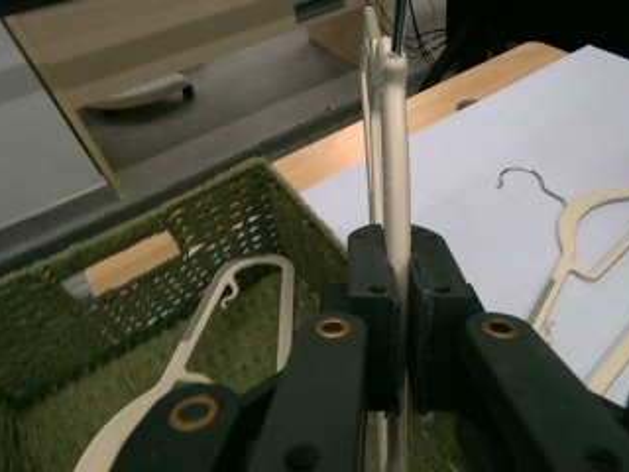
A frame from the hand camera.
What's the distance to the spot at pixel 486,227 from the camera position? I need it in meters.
0.430 m
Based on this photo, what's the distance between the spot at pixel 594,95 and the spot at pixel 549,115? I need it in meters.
0.087 m
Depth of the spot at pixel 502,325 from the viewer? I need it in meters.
0.069 m
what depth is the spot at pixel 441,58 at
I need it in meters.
1.577 m
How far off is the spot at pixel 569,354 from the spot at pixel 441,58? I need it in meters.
1.492 m
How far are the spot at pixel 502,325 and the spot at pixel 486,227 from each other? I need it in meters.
0.391 m
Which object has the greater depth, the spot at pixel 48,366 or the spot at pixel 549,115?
the spot at pixel 549,115
